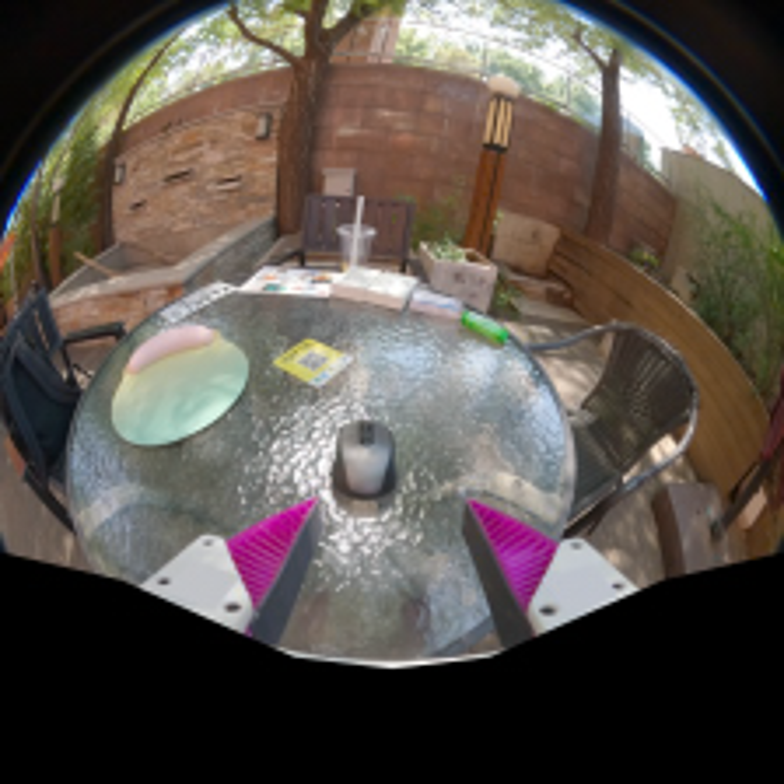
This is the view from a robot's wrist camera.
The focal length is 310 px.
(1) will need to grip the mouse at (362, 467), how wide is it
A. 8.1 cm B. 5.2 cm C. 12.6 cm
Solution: B.
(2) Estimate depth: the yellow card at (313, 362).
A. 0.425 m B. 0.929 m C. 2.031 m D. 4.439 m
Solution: A.
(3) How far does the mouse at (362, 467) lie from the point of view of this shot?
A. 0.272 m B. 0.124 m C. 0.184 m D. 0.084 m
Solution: A.
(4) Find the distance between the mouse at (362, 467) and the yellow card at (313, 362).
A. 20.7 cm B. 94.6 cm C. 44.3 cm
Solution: A.
